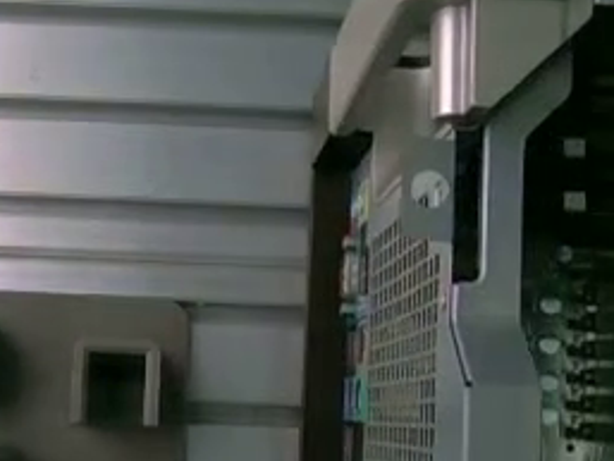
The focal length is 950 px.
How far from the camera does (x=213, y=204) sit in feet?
1.262

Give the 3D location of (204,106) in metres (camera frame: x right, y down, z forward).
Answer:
(-0.042, -0.050, 0.392)

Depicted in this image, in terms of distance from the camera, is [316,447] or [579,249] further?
[579,249]

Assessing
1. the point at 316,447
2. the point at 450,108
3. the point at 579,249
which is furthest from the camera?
the point at 579,249

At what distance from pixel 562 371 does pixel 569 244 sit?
4.8 centimetres

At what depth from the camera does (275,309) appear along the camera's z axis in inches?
14.96

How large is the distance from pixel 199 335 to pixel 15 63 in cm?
13.4

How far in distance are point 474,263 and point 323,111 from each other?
0.460ft

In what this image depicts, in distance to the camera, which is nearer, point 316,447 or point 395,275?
point 395,275

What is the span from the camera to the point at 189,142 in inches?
15.28

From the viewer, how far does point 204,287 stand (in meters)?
0.378

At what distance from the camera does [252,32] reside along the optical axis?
0.400m

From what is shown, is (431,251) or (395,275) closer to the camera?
(431,251)

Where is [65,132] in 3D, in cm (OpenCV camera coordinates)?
(-9.8, -3.9, 38.2)

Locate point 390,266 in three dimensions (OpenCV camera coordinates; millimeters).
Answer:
(25, 12, 301)

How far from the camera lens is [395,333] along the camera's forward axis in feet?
0.941

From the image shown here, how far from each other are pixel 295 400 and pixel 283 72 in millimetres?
133

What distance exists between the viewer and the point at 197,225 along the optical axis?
1.254 feet

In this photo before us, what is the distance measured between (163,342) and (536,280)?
0.144 m

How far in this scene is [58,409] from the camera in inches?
13.92

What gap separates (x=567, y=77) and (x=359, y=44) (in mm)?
69

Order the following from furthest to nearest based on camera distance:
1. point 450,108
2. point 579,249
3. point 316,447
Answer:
point 579,249 → point 316,447 → point 450,108

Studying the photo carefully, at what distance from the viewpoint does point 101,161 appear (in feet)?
1.253
